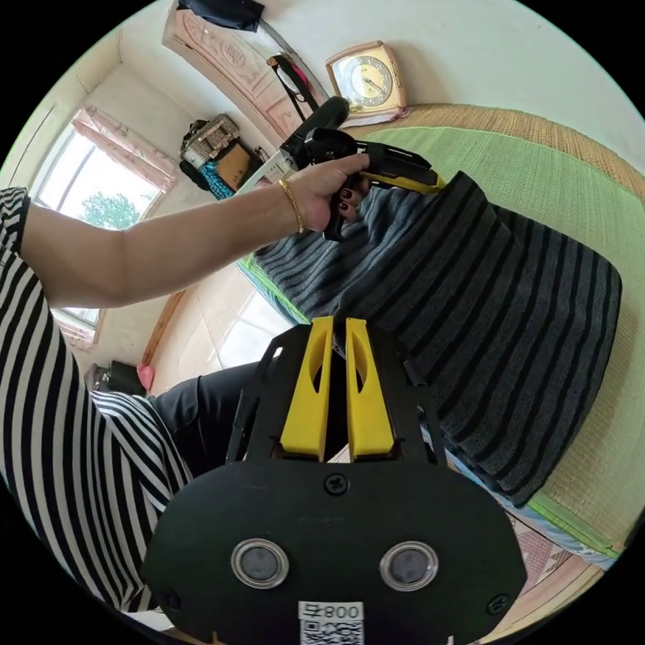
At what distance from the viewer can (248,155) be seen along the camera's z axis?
177.8 centimetres

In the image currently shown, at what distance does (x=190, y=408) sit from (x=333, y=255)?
1.169 ft

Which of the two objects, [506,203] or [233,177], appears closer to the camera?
[506,203]

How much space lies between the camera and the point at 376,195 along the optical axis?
1.187 feet

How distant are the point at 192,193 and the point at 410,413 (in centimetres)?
315.3

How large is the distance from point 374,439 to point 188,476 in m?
0.302

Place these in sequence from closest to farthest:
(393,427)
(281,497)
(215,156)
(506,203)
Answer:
1. (281,497)
2. (393,427)
3. (506,203)
4. (215,156)

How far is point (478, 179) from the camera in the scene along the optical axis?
0.968 feet

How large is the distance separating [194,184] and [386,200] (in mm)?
2883

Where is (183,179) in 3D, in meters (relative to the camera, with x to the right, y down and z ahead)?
(-1.782, -1.784, 1.909)

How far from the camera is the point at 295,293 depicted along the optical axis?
0.374 metres

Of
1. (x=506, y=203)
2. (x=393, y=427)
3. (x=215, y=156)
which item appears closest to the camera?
(x=393, y=427)

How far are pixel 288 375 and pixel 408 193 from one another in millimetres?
371

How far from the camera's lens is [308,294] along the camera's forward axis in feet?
1.155

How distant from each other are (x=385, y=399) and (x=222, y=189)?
2.652 m

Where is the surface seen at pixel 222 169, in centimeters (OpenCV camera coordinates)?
(-106.8, -158.8, 169.8)

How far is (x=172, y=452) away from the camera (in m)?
0.214

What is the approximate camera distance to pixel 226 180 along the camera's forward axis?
5.893 feet

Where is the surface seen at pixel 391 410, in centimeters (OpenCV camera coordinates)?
(2.5, 3.2, 6.8)

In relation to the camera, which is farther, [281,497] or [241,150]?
[241,150]

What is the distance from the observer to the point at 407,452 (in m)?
0.054

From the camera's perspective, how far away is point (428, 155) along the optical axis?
0.392 m
